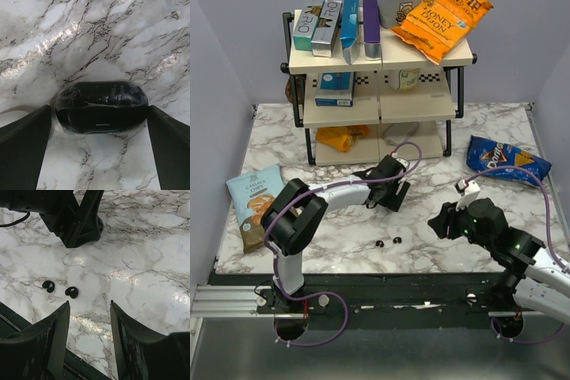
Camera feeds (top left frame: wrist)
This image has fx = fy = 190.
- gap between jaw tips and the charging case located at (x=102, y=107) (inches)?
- 0.9 inches
